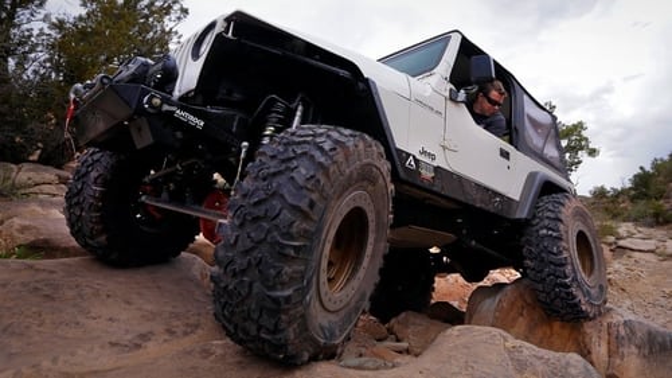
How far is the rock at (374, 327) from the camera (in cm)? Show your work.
Edge pixels: (360, 316), (388, 337)
Actual span ≈ 26.7 cm
Span in the image = √((388 - 360)² + (337 - 316)²) = 35 px
Focal length ≈ 490 px
Depth = focal length × actual span / span in the image = 490 × 26.7 / 35 = 373.8 cm
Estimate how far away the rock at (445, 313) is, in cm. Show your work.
Edge pixels: (427, 307), (464, 319)
Actual span ≈ 37.7 cm
Span in the image = √((464 - 427)² + (319 - 307)²) = 39 px
Depth = focal length × actual span / span in the image = 490 × 37.7 / 39 = 473.7 cm
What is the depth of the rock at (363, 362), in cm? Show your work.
Edge pixels: (339, 363), (394, 363)
Actual span ≈ 23.8 cm
Span in the image = 394 - 339 = 55 px
Depth = focal length × actual span / span in the image = 490 × 23.8 / 55 = 212.0 cm
